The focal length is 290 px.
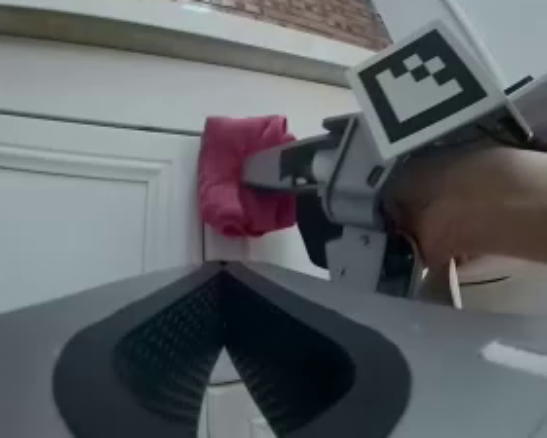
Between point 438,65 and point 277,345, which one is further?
point 438,65

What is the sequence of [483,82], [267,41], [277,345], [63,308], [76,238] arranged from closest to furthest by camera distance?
[63,308] → [277,345] → [483,82] → [76,238] → [267,41]

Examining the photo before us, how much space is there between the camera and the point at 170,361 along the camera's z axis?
0.087m

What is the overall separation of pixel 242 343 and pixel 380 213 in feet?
0.298

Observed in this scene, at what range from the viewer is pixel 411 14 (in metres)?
1.271

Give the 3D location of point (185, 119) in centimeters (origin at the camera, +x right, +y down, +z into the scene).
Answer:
(-8.5, -9.5, 26.7)

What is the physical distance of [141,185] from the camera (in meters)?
0.241

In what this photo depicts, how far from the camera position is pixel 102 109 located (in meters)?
0.229

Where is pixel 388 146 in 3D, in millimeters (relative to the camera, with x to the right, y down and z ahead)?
(55, -32, 136)

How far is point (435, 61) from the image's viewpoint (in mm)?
127

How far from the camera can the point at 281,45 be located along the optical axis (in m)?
0.296

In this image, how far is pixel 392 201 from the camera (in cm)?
15.6

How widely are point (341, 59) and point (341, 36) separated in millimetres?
1129

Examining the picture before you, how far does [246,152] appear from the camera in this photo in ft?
0.776

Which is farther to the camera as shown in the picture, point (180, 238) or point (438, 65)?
point (180, 238)

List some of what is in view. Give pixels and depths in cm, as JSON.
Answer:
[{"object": "cabinet", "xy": [10, 211], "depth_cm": 18.6}, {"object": "cloth", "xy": [232, 172], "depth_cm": 24.1}]

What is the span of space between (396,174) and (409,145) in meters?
0.018

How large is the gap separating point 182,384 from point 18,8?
0.324 metres
